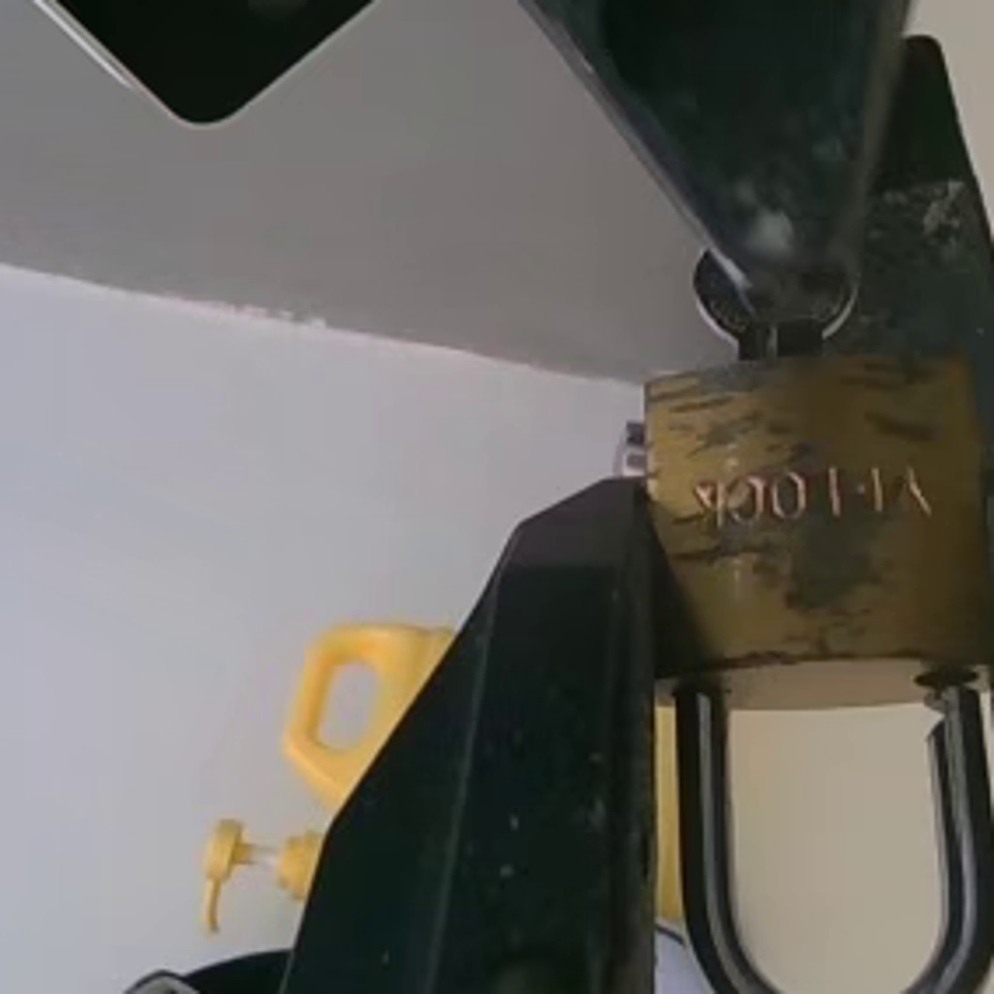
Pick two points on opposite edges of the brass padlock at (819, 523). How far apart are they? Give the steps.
Actual size ≈ 2.1 cm
Endpoints: (819, 358), (819, 659)
Size in pixels = 659 − 358 = 301 px
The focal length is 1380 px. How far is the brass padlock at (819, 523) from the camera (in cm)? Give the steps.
Distance from the camera = focal length × actual size ÷ size in pixels = 1380 × 2.1 ÷ 301 = 9.6 cm
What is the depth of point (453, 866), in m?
0.06
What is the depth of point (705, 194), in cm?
9.7
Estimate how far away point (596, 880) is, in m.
0.06
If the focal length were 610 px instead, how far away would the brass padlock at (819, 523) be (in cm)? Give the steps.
Distance from the camera = focal length × actual size ÷ size in pixels = 610 × 2.1 ÷ 301 = 4.3 cm
